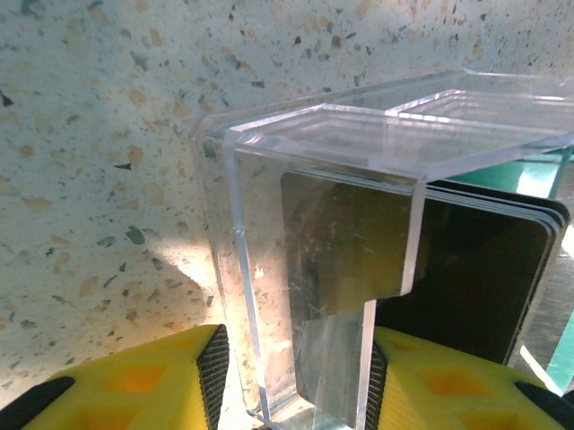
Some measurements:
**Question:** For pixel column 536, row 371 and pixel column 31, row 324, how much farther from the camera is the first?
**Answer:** approximately 3.7 centimetres

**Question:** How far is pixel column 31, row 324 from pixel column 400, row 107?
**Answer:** approximately 9.9 centimetres

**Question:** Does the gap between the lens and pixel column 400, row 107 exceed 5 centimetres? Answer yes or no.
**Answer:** yes

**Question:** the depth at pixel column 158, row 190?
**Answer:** approximately 7.7 centimetres

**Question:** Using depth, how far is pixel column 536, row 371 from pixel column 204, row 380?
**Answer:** approximately 10.5 centimetres

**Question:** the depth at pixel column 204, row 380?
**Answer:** approximately 7.2 centimetres

